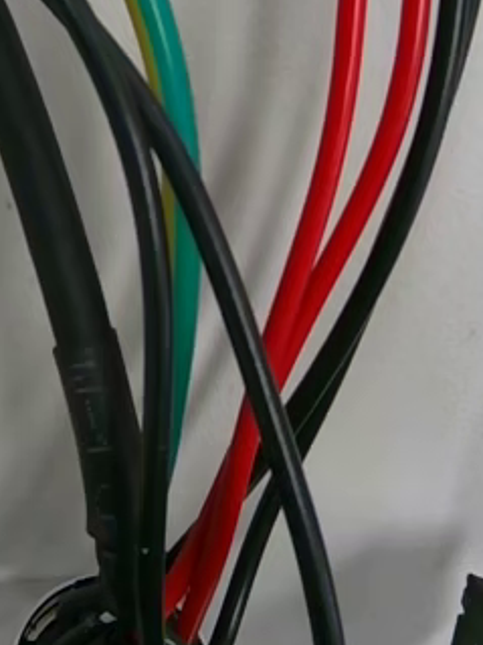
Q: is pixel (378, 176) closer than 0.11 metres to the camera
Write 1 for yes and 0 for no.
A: 1
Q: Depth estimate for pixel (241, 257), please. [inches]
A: Roughly 3.5 inches from the viewpoint.
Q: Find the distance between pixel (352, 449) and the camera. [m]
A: Close to 0.102 metres.
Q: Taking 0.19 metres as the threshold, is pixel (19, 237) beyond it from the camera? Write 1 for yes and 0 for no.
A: 0
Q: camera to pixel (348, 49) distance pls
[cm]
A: Close to 7.2 centimetres.
